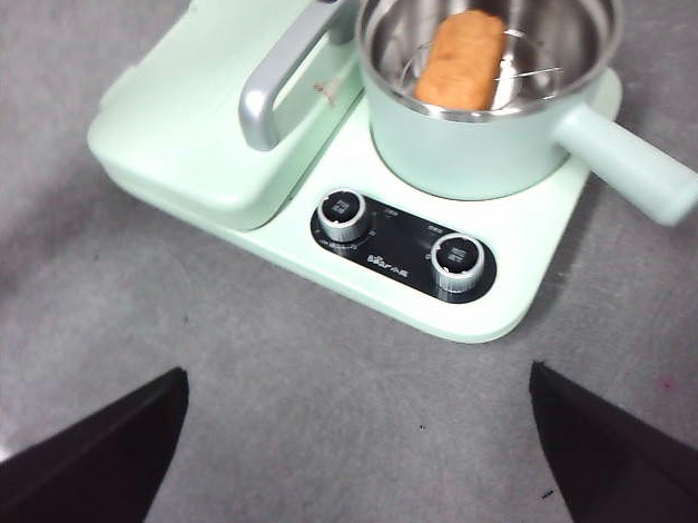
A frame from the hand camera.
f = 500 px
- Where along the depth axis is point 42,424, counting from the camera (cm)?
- Somewhere near 38.2cm.
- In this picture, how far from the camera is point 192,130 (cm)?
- Roughly 37.2cm from the viewpoint.
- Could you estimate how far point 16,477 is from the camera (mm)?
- About 76mm.
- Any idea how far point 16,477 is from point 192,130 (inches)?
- Best guess: 13.0in.
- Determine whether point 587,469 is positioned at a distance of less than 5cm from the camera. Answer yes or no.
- no
